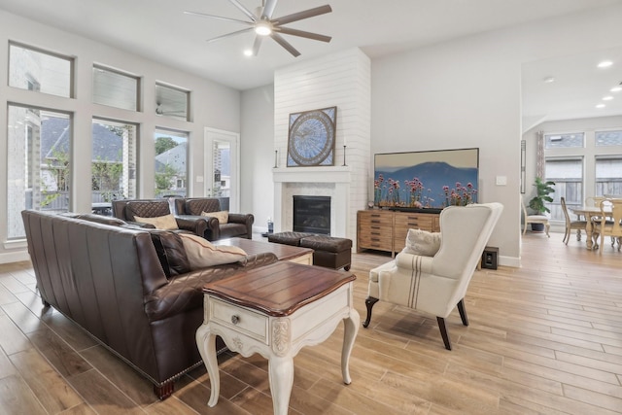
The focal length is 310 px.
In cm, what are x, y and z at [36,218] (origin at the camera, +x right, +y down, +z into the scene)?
(-222, 9, 251)

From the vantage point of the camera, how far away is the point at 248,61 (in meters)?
6.00

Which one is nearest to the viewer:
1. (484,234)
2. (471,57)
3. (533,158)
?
(484,234)

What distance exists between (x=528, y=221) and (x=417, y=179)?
451 cm

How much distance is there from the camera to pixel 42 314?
2.65m

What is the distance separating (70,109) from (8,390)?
185 inches

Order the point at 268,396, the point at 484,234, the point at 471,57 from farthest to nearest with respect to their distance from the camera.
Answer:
the point at 471,57 > the point at 484,234 > the point at 268,396

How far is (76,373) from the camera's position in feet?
5.93

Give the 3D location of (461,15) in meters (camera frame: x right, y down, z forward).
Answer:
(2.03, -2.61, 4.21)

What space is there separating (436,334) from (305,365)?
1.10 metres

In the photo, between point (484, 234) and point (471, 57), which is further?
point (471, 57)

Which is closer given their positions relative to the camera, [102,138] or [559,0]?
[559,0]

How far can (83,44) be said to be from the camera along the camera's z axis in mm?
5016

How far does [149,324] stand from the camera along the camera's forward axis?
5.04 ft

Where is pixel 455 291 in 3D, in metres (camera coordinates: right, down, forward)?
(0.99, 0.57, 2.13)

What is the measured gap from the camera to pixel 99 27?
4699mm

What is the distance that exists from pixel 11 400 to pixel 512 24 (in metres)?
6.35

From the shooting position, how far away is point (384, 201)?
5.38m

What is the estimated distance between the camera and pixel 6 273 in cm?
387

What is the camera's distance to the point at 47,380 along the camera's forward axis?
68.7 inches

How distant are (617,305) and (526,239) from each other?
451 centimetres

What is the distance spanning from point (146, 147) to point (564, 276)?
6.99 m

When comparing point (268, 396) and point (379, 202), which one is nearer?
point (268, 396)
